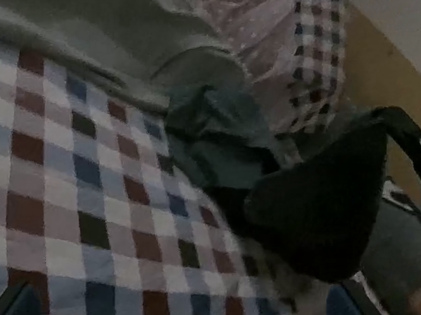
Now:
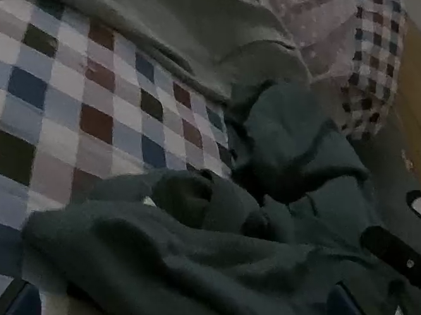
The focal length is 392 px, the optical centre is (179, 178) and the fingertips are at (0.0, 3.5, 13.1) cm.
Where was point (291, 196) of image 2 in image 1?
[240, 193]
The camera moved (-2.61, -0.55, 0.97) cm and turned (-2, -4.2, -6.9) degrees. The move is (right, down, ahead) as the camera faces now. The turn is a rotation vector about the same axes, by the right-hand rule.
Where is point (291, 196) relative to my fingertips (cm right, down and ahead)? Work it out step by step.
In image 1: (240, 193)
Lens distortion: too large to triangulate
Depth ≈ 34.9 cm
Right of the camera ≈ 10.2 cm
Down from the camera ≈ 1.6 cm
Offset = (right, down, depth) - fingertips = (10.2, 1.6, 34.9) - (0.0, 3.5, 13.1) = (10.2, -1.9, 21.8) cm
Between the fingers? no
